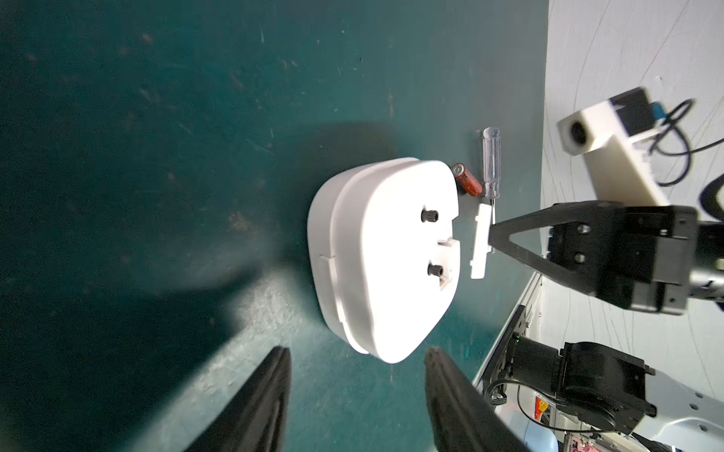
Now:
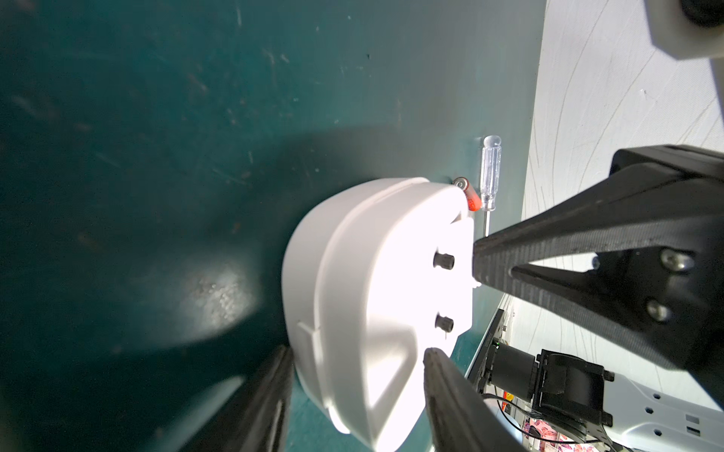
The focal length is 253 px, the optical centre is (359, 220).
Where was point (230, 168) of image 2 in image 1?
[258, 140]
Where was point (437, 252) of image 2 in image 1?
[424, 209]
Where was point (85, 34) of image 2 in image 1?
[175, 53]
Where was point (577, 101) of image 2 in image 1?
[590, 94]
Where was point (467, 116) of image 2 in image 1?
[463, 109]
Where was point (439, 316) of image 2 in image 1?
[431, 265]
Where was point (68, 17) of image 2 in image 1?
[167, 44]
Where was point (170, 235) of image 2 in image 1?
[220, 182]
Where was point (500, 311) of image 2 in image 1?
[521, 307]
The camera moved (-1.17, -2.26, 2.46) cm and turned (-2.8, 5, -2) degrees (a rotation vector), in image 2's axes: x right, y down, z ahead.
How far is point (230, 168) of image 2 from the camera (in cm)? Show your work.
Match in image 1: (258, 140)
Lens distortion: small
Corrected for the turn = (258, 140) rotated by (2.8, -5, 2) degrees = (233, 119)
Shift in y = 119 - 168 = -49 px
Pixels from centre = 119 - 220 = -101 px
Depth = (focal length × move down - pixels from centre × move ahead) / shift = (253 × (-2.26) - (-101) × 2.46) / (-49) = (-571.78 - (-248.46)) / (-49) = -323.32 / (-49) = 6.6 cm
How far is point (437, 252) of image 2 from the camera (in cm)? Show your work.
Match in image 1: (424, 209)
Lens distortion: small
Corrected for the turn = (424, 209) rotated by (2.8, -5, 2) degrees = (402, 199)
Shift in y = 199 - 252 = -53 px
Pixels from centre = 199 - 220 = -21 px
Depth = (focal length × move down - pixels from centre × move ahead) / shift = (253 × (-2.26) - (-21) × 2.46) / (-53) = (-571.78 - (-51.66)) / (-53) = -520.12 / (-53) = 9.8 cm
